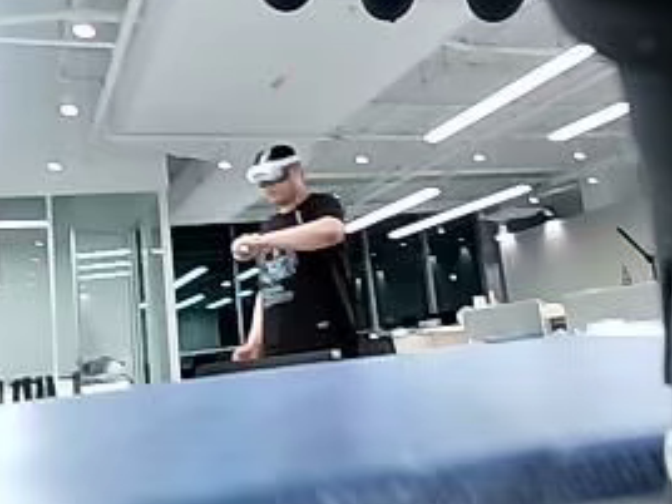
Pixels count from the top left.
does the camera sit more than 7.9 centimeters from pixel (199, 407)
Answer: Yep.
does the camera sit more than 4 centimeters from pixel (593, 477)
Answer: Yep.
does the camera sit more than 20 centimeters from pixel (653, 417)
Answer: Nope.
does the camera sit more than 20 centimeters from pixel (402, 432)
Answer: Nope.
does the camera sit more than 10 centimeters from pixel (668, 470)
Answer: Nope.
does the camera sit more than 20 centimeters from pixel (51, 467)
Answer: Nope.
Estimate, in the real 3D scene, the distance from pixel (51, 467) to pixel (199, 407). Answer in a sentence.
Answer: My estimate is 4.4 centimeters.
Find the distance between pixel (26, 455) and the camera. Tell me briefly.
Answer: Somewhere near 10.7 centimeters.
